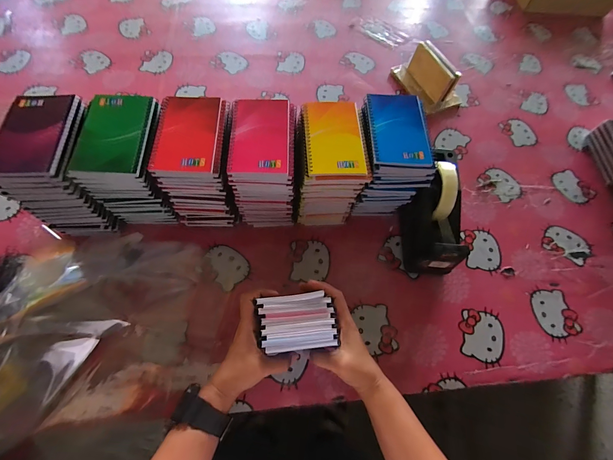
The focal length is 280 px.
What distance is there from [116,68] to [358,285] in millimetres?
728

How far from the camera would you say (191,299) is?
0.452 metres

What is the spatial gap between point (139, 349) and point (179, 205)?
0.737ft

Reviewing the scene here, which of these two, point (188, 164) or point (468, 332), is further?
point (468, 332)

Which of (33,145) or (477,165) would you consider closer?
(33,145)

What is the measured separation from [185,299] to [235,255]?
106mm

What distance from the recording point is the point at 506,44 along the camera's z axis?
0.808 metres

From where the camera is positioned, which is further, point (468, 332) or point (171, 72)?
point (171, 72)

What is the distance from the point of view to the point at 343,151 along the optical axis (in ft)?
1.311

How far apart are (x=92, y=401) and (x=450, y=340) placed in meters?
0.533

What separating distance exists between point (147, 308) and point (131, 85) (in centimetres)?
50.0

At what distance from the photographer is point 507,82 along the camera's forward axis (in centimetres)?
73.8

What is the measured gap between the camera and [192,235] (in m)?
0.492

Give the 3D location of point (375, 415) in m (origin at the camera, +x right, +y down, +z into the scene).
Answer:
(0.079, 0.217, 0.329)

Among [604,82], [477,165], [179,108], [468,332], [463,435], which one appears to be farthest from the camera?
[463,435]

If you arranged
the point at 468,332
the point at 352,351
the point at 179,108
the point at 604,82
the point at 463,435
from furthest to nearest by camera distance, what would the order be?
the point at 463,435
the point at 604,82
the point at 468,332
the point at 179,108
the point at 352,351

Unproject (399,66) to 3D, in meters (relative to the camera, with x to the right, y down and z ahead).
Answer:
(0.227, -0.404, 0.704)

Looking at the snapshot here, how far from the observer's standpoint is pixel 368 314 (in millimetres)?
466

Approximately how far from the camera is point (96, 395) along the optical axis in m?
0.377

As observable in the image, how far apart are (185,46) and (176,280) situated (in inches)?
23.15

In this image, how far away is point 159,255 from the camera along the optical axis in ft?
1.576

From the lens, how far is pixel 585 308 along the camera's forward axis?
50.3 centimetres

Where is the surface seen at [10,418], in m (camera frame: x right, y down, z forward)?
(-0.398, 0.253, 0.367)
